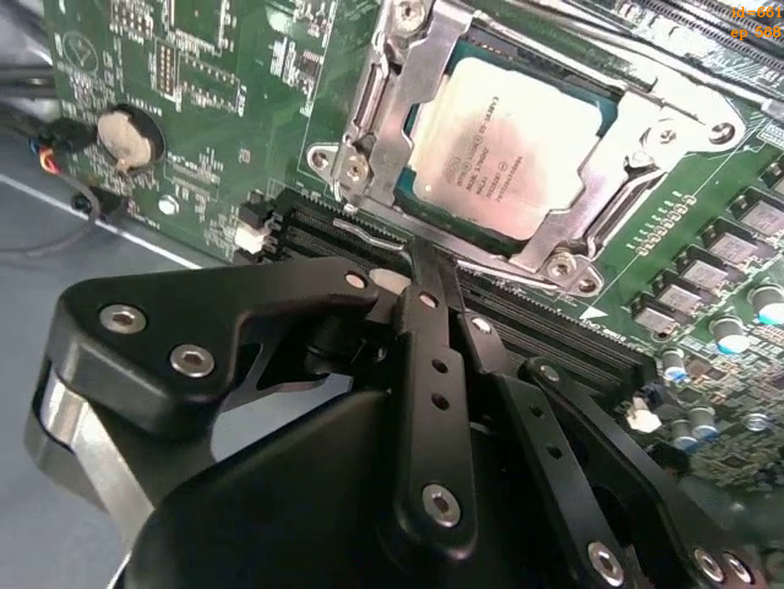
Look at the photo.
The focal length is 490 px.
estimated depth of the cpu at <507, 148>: 0.129 m
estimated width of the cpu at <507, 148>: 0.047 m
